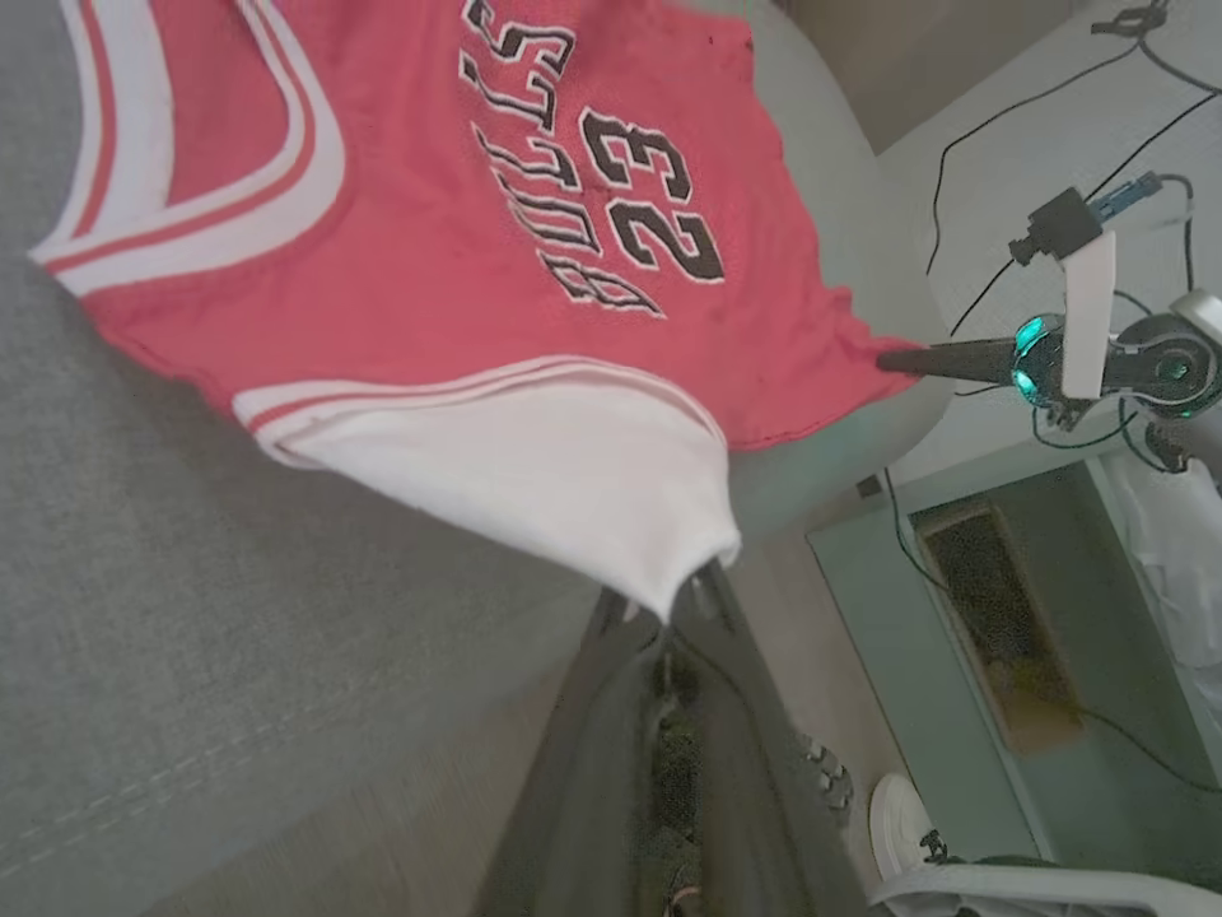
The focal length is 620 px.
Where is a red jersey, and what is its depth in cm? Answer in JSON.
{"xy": [420, 307], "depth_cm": 19.5}
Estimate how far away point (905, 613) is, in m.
1.043
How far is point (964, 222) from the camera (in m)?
0.972
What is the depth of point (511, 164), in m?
0.253
